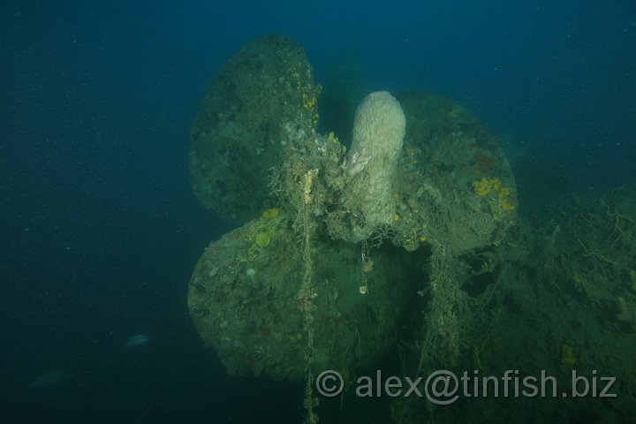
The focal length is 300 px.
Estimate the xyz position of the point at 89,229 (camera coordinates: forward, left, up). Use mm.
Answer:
(28344, 21322, -1608)

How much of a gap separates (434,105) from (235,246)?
5.04 meters

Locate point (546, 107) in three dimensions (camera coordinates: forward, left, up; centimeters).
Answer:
(4881, -3672, 1683)

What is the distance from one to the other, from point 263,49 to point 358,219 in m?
4.55

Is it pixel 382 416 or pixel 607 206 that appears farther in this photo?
pixel 607 206

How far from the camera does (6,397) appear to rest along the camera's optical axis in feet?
53.0

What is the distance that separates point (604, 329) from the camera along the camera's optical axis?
481 cm

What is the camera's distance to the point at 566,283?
18.9 ft

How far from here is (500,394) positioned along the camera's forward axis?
389 cm

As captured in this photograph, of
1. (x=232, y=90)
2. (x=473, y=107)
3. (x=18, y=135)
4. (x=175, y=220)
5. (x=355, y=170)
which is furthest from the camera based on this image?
(x=18, y=135)

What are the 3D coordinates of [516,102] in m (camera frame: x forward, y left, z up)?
(54.31, -35.48, 19.68)

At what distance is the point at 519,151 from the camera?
15336 mm

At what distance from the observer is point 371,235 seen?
4.37 meters

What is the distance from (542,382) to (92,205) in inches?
1636

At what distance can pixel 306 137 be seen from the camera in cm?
368

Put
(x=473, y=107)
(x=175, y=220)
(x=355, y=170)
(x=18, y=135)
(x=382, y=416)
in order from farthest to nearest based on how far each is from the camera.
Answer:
(x=18, y=135), (x=473, y=107), (x=175, y=220), (x=382, y=416), (x=355, y=170)

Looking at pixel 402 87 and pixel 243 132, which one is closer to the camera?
pixel 243 132

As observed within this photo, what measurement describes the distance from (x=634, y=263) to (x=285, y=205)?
707 cm

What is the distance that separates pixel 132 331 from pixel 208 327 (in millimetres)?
14672

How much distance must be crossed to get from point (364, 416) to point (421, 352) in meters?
2.32

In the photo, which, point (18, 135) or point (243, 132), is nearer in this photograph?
point (243, 132)

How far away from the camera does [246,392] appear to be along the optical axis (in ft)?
29.5

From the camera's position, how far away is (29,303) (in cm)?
2420
